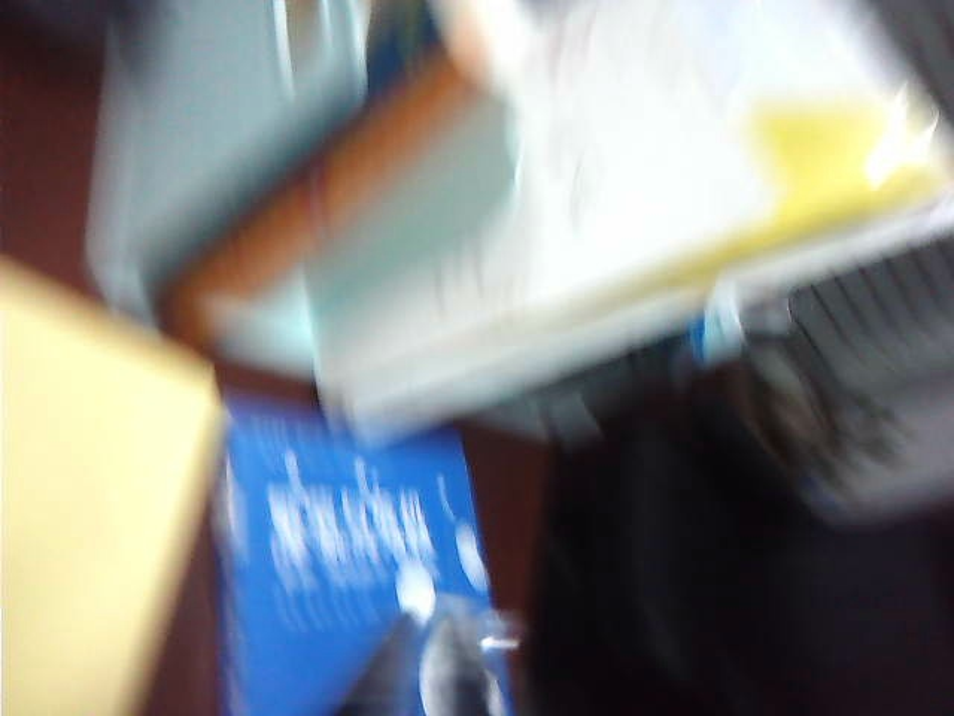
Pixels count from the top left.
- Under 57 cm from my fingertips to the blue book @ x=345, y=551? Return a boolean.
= true
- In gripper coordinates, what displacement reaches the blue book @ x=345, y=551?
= 6.4 cm to the left; 16.5 cm down; 18.1 cm forward
